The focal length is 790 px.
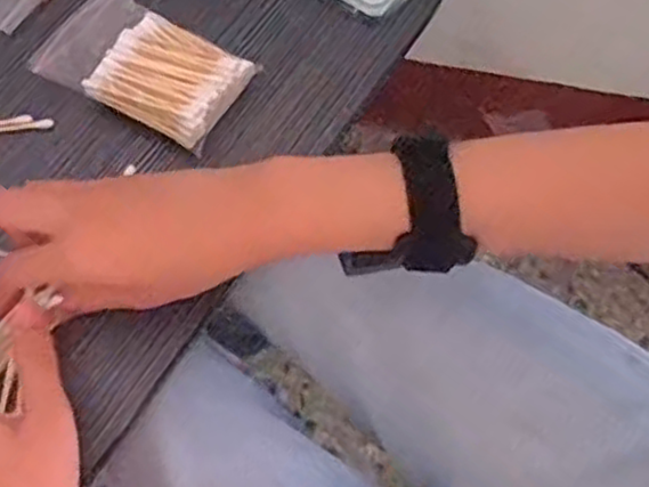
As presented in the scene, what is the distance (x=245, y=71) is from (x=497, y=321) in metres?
0.195

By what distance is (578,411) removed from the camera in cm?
43.8

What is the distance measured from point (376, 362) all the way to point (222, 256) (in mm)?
134

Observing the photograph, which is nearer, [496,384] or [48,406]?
[48,406]

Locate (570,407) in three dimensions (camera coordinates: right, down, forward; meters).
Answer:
(0.125, 0.082, 0.438)

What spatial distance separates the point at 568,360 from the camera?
45.4 centimetres

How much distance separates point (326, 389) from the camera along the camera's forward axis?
46.4 cm

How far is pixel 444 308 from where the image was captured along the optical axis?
44.0cm

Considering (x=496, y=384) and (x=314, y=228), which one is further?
(x=496, y=384)

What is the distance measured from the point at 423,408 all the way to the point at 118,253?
0.195 metres

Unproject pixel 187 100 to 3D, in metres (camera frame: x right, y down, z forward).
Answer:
(-0.075, -0.078, 0.418)

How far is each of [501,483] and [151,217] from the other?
239 mm

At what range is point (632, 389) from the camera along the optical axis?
46.1 cm

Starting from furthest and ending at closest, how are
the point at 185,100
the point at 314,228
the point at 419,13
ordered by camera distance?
the point at 419,13
the point at 185,100
the point at 314,228

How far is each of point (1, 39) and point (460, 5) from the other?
479 mm

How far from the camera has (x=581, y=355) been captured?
18.30 inches

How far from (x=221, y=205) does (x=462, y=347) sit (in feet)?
0.547

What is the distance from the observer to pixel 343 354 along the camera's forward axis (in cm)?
44.9

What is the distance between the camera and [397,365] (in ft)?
1.465

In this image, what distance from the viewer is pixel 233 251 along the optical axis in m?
0.350

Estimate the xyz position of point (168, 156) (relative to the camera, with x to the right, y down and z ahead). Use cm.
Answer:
(-8.8, -4.9, 43.2)

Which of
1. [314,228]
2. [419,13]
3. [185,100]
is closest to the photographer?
[314,228]
